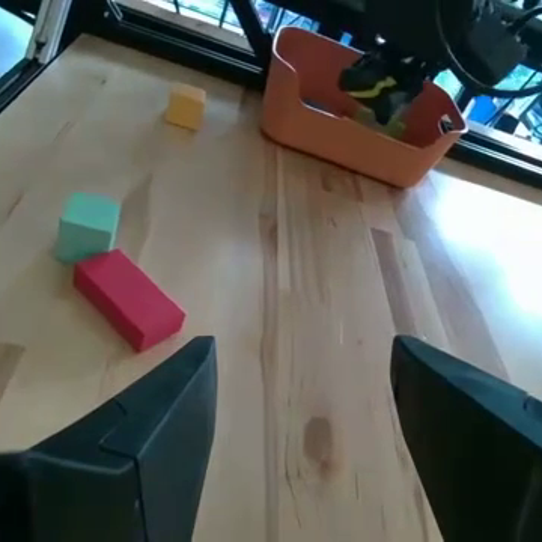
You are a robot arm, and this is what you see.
[request] If the orange block at (185, 100) and the teal cube at (92, 211) are sorted by x with reverse=True, which ends up last, the teal cube at (92, 211) or the orange block at (185, 100)?
[reply] the teal cube
[request] If a scanner swept across the photo starting from its right edge, which would it reach first, the teal cube at (92, 211) or the orange block at (185, 100)?
[reply] the orange block
[request] Is `depth(the orange block at (185, 100)) - depth(the red block at (139, 309))` negative or positive?
[reply] positive
[request] Moving straight from the camera at a steady speed, which of the teal cube at (92, 211) or the orange block at (185, 100) would be reached sooner?
[reply] the teal cube
[request] To push the red block at (139, 309) off the nearer of the photo's left and right edges, which side of it do I poke, right or left?
[reply] right
